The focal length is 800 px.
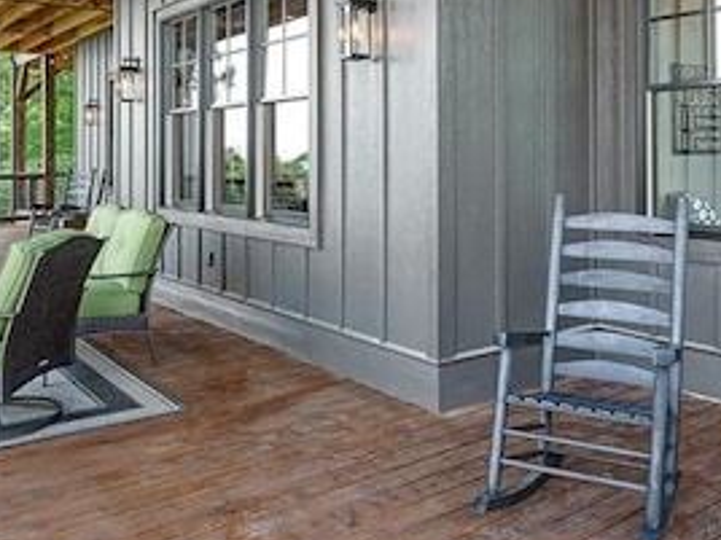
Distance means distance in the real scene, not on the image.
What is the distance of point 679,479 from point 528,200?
5.82 feet

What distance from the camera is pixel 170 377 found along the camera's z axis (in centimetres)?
499

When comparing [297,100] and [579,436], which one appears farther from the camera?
[297,100]

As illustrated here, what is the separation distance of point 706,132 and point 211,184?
3924 millimetres

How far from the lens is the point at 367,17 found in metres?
4.34

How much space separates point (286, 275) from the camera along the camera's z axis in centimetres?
543

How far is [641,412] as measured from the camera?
2.88 m

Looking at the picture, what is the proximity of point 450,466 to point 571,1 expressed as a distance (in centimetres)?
272

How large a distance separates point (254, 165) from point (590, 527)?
382 cm

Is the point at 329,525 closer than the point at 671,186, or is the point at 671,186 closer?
the point at 329,525

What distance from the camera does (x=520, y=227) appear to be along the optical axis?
14.5 feet

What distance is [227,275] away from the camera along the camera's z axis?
624cm

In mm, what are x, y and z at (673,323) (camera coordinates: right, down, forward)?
(1160, 193, 2912)

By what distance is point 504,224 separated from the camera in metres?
4.34

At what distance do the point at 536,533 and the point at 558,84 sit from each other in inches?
102

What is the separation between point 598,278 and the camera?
3.21 metres

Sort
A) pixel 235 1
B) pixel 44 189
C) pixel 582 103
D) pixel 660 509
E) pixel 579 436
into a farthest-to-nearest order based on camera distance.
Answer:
pixel 44 189
pixel 235 1
pixel 582 103
pixel 579 436
pixel 660 509

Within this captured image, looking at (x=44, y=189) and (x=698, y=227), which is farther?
(x=44, y=189)

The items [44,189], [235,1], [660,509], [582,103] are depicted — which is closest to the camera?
[660,509]

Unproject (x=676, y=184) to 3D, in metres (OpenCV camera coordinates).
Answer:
(1.82, -0.49, 4.43)

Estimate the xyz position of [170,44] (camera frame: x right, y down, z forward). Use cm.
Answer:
(-167, -203, 714)

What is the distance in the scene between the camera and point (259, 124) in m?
5.82

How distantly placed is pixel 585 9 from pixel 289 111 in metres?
2.10
